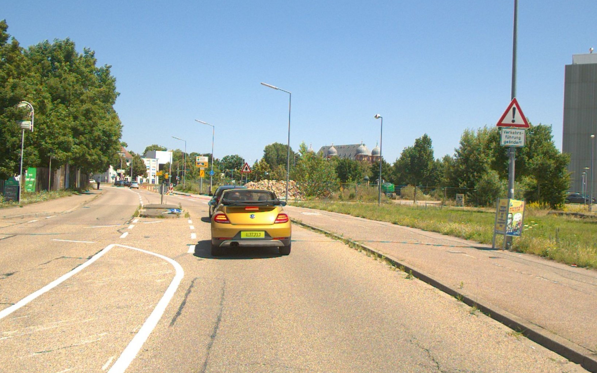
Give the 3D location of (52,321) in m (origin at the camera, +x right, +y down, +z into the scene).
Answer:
(-2.77, 1.46, 6.64)

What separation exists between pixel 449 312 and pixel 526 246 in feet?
26.1

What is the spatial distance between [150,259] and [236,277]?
3011 millimetres

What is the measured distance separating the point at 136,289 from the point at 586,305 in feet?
20.6

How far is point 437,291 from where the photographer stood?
898 centimetres

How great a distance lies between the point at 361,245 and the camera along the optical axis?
1518cm

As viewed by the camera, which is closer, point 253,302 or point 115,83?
point 253,302

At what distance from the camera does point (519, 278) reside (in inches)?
397

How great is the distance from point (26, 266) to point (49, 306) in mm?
4050

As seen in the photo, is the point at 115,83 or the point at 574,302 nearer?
the point at 574,302

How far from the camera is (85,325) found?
6.49 meters

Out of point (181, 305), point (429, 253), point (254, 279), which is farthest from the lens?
point (429, 253)

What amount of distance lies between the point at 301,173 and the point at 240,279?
59191 mm

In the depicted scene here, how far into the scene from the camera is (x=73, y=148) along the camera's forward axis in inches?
1629

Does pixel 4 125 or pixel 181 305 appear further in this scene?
pixel 4 125

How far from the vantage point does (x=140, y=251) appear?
13.8 meters

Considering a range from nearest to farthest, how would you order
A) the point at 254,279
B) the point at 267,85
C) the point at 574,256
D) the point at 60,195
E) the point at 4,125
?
the point at 254,279 → the point at 574,256 → the point at 4,125 → the point at 60,195 → the point at 267,85

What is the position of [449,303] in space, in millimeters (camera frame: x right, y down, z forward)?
(2023, 1491, 7961)

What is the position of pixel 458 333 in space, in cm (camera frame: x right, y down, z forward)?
(172, 151, 638)

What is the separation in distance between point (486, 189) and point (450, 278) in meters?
58.2

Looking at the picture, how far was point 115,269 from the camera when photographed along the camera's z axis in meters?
10.9

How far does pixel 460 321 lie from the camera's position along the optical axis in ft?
22.6

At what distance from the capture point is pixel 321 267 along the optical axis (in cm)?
1142
